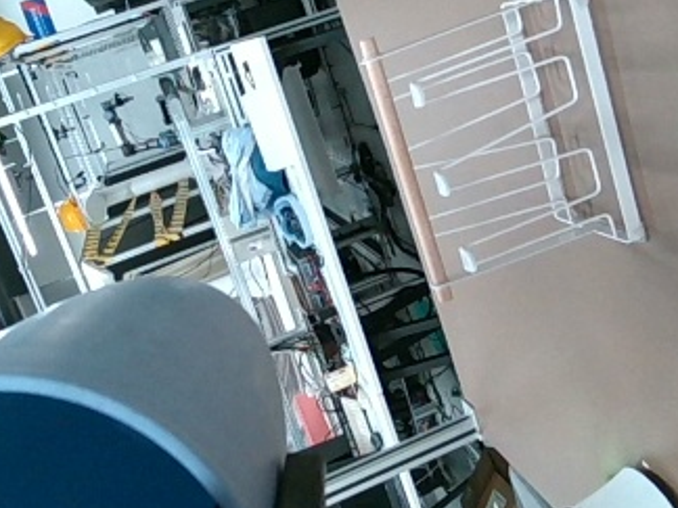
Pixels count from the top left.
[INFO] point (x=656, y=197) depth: 26.8in
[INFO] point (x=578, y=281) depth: 34.8in
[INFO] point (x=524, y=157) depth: 34.6in
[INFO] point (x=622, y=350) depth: 33.4in
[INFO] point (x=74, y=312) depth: 6.0in
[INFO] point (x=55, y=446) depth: 7.8in
